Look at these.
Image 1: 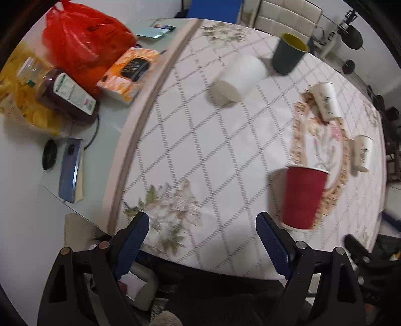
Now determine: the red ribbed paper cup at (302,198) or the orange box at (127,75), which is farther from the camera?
The orange box, I'd say.
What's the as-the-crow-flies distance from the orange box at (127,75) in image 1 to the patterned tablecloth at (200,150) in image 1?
They're about 236 millimetres apart.
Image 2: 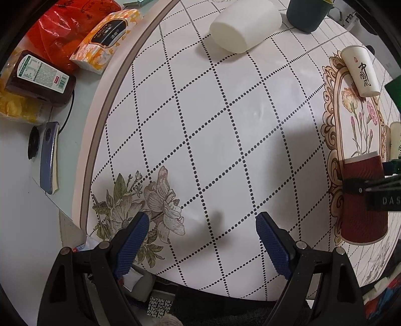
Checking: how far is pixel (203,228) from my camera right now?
It's about 178 millimetres away.
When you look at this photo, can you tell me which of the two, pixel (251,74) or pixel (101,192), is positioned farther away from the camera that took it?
pixel (101,192)
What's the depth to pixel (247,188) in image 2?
Roughly 173 millimetres.
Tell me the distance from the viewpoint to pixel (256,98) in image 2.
Estimated at 171 millimetres.
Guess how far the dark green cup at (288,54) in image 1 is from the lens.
Close to 236 millimetres.
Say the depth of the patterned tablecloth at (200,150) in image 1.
I'd estimate 289 millimetres.
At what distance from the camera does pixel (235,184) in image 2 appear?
Roughly 175 millimetres from the viewpoint.
